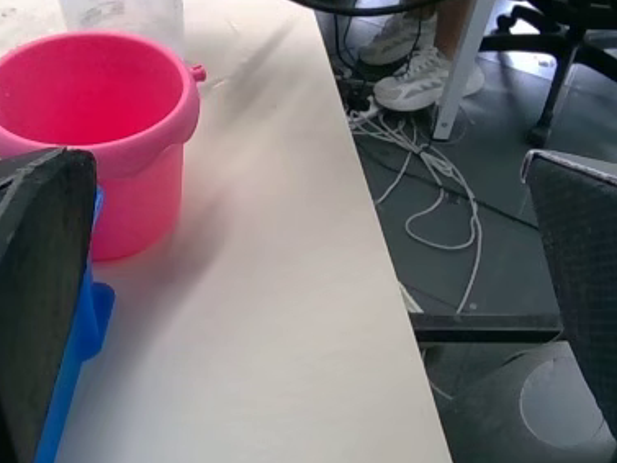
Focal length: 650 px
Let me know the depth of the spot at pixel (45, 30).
~493 mm

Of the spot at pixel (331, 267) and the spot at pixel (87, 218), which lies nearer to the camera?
the spot at pixel (87, 218)

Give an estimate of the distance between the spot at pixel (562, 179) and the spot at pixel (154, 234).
~286 mm

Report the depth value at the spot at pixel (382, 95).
~1468 mm

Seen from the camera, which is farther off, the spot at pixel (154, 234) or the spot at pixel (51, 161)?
the spot at pixel (154, 234)

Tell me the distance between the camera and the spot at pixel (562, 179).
~92 mm

